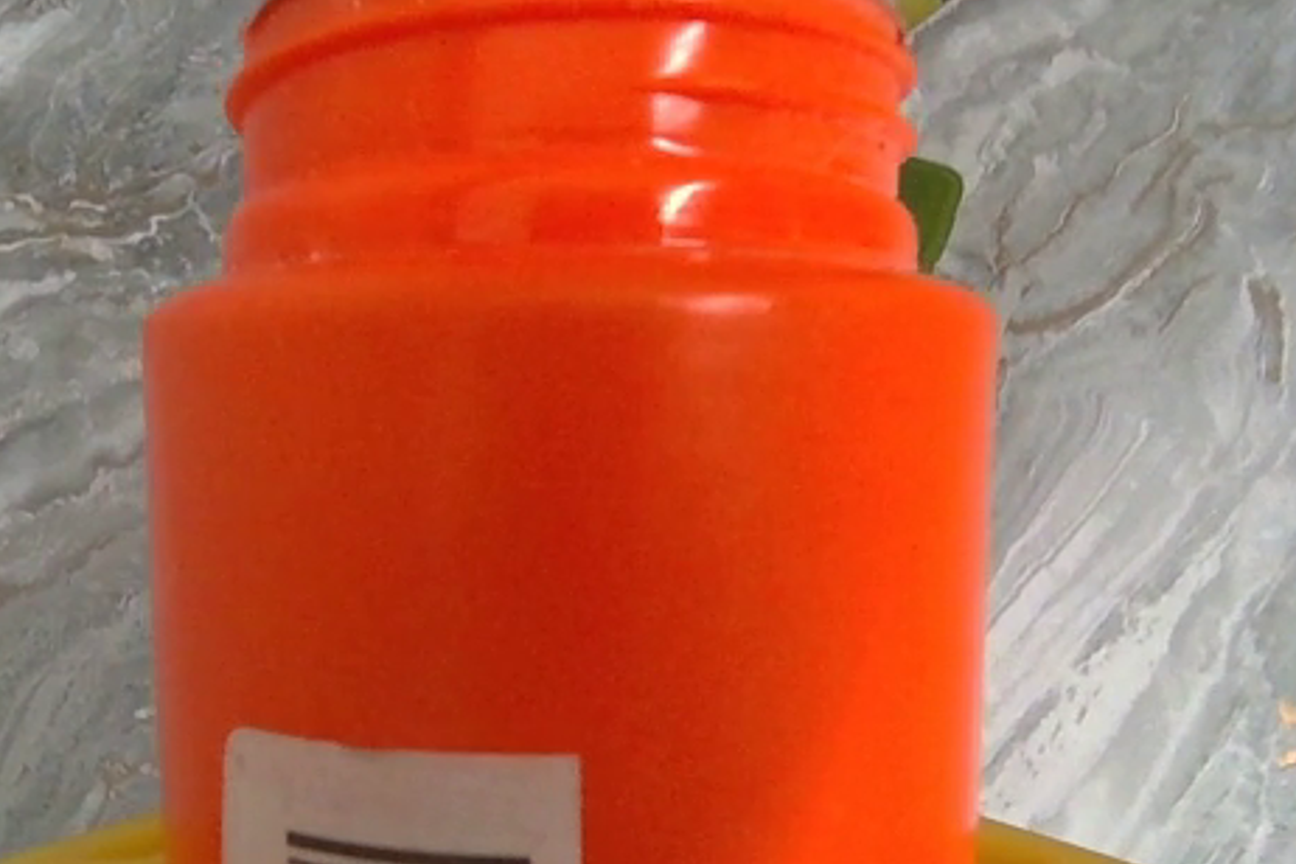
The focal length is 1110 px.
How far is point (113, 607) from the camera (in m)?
0.231
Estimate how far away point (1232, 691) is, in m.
0.196
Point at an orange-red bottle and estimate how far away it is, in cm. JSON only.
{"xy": [565, 506], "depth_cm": 5.2}
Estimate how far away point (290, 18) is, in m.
0.061
